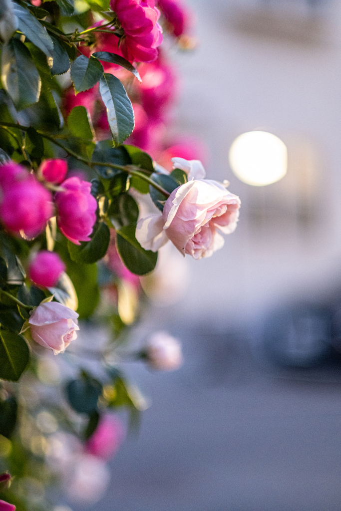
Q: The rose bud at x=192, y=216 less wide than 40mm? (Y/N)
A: N.
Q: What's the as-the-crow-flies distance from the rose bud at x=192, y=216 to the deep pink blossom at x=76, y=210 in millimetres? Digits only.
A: 82
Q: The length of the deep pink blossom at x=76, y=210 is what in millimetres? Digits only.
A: 47
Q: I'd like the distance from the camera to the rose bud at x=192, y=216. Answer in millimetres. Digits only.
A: 541
